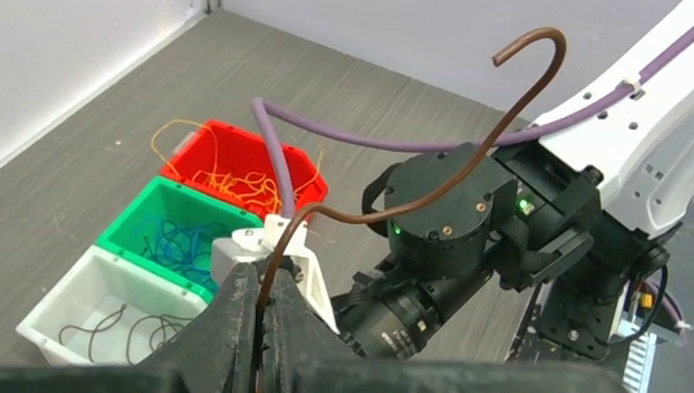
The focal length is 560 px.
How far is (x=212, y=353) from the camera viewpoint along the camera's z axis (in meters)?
0.084

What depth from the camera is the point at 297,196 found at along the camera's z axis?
28.51 inches

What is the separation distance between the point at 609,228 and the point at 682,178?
9.1 centimetres

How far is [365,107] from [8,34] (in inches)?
20.95

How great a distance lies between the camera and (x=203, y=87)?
90.5 cm

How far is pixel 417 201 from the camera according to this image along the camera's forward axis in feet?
0.998

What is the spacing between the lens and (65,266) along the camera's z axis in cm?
64.6

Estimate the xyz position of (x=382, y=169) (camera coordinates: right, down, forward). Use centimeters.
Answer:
(4.6, -3.8, 81.7)

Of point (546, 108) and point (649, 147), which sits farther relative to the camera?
point (546, 108)

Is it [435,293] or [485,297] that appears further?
[485,297]

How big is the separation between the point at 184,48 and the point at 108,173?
32.2 centimetres

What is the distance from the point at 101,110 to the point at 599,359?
756mm

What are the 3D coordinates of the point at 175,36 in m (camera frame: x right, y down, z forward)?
(-0.315, -0.293, 0.998)

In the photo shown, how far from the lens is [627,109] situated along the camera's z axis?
1.243ft

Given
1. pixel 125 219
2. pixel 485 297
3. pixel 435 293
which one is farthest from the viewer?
pixel 485 297

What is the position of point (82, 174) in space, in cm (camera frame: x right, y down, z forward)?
(-37.5, -3.2, 75.0)

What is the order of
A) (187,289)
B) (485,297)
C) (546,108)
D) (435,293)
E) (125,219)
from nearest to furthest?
(435,293), (187,289), (125,219), (485,297), (546,108)

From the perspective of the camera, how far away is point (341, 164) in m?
0.818

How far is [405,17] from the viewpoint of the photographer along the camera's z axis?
3.092 ft

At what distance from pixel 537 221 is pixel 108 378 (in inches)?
13.81

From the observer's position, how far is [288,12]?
1034mm

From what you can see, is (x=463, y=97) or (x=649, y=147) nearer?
(x=649, y=147)

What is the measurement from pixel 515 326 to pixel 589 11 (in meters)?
0.449
